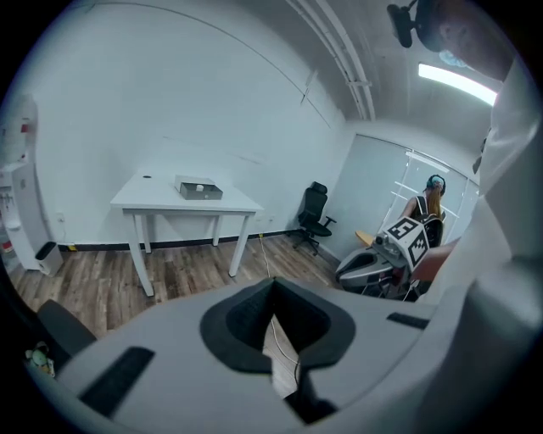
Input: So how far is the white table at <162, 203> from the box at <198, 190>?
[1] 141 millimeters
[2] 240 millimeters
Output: 2
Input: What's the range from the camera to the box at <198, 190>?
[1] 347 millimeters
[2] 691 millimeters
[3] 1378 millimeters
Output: 2
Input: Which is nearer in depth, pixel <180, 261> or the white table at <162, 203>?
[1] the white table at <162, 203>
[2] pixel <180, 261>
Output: 1
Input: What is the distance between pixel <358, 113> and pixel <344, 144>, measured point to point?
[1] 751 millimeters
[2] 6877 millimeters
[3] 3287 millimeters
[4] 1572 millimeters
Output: 1
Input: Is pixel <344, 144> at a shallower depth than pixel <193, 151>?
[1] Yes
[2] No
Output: 2
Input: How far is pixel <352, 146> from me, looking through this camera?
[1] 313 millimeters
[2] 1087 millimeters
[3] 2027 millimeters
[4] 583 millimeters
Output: 3
